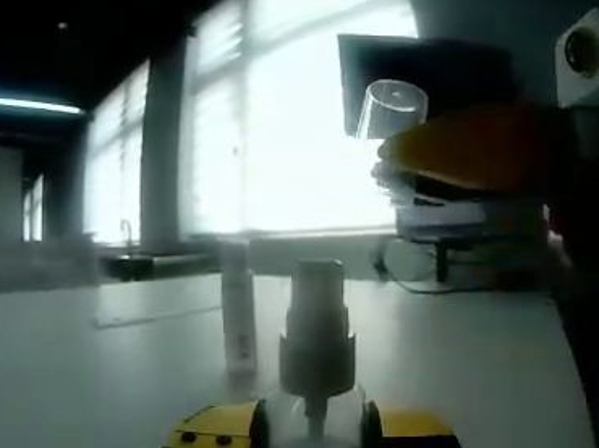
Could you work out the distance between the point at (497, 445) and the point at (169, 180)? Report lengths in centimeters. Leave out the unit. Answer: 264.7
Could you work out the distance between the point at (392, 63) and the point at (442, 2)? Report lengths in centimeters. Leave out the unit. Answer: 64.8
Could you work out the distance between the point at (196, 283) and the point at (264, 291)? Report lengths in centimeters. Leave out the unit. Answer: 29.8
